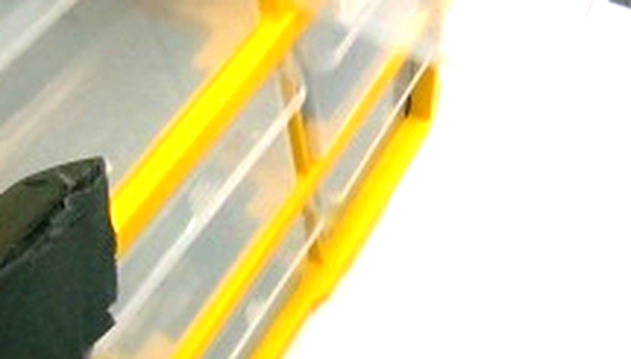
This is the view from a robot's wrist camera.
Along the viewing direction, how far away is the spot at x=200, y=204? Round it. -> ~8 inches.
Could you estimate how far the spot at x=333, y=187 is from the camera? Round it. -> ~12 inches.
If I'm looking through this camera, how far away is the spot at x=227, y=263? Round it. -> ~10 inches.
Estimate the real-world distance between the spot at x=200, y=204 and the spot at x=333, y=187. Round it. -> ~5 inches.
